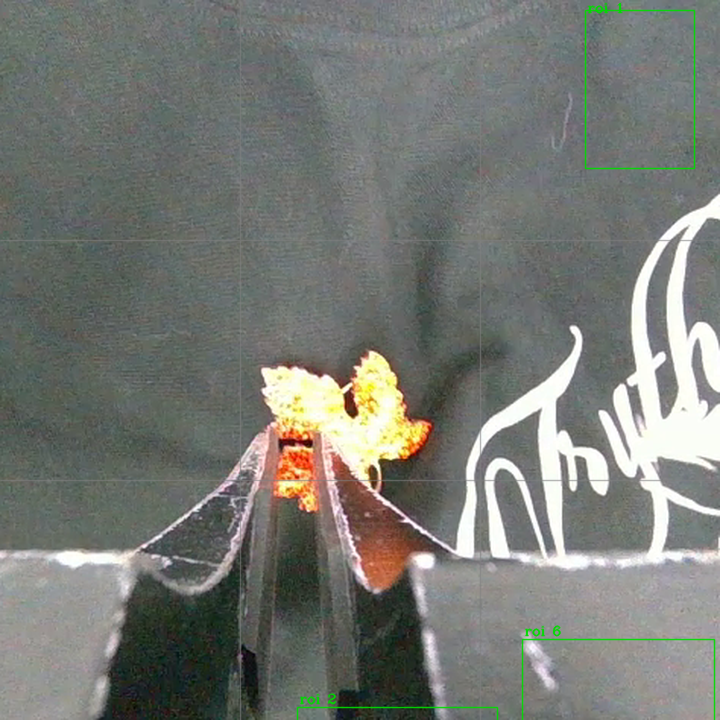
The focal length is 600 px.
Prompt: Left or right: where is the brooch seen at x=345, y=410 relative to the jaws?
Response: Right

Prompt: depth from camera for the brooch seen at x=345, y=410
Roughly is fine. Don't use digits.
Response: One hundred fifty-four millimetres

